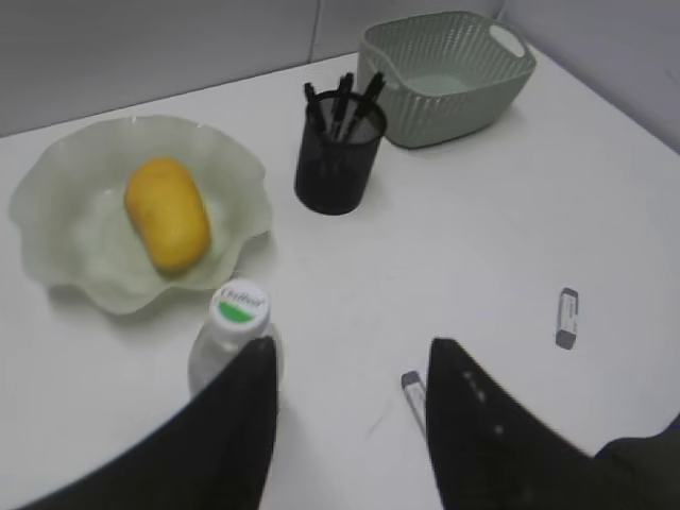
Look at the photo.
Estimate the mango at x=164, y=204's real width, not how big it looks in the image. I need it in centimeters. 6.1 cm
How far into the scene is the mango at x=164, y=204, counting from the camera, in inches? 17.9 in
